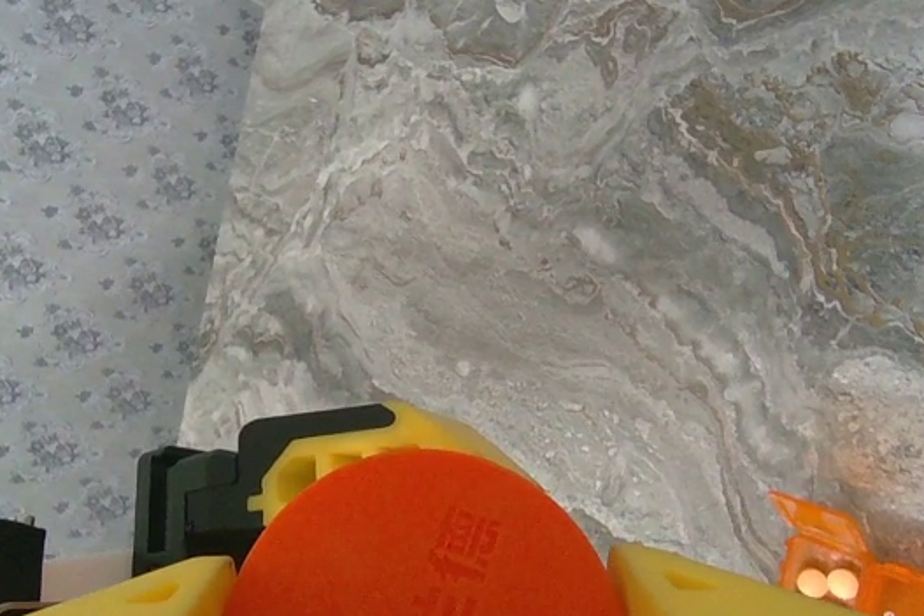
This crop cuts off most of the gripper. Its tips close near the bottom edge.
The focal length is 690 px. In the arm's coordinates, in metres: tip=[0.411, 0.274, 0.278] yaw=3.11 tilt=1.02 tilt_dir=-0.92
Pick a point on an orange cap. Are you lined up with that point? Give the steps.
Orange cap: pixel (419, 606)
Spot straight below the gripper: (420, 586)
Gap right in the image ≈ 0.009 m
Gap up in the image ≈ -0.001 m
Image right, in the arm's axes = (cos(yaw), sin(yaw)) = (cos(3.11), sin(3.11)) = (-1.000, 0.032)
Image up, in the arm's axes = (-sin(yaw), cos(yaw)) = (-0.032, -1.000)
Move = gap right × image right + gap up × image up = 0.009 × (-1.000, 0.032) + (-0.001) × (-0.032, -1.000) = (-0.009, 0.001) m
New position = tip + move = (0.411, 0.274) + (-0.009, 0.001) = (0.402, 0.275) m
Distance to move = √((-0.009)² + 0.001²) = 0.009 m
Lined up (within 0.02 m)? 0.009 < 0.02, so yes
